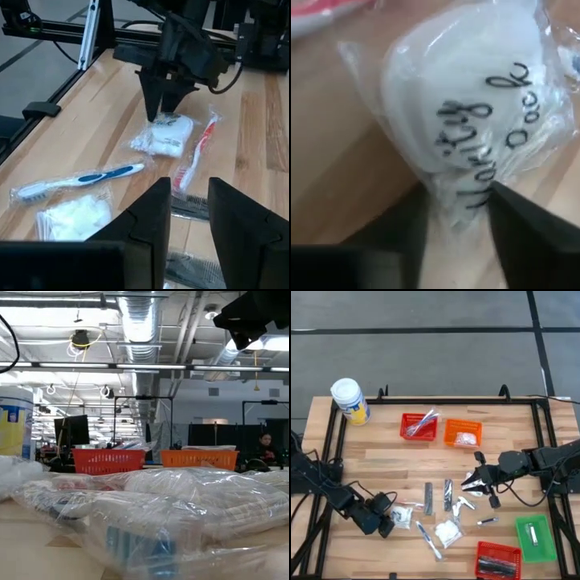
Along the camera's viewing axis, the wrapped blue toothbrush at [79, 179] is 34.3 cm out.
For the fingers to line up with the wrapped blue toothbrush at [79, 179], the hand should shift 12.1 cm to the left.
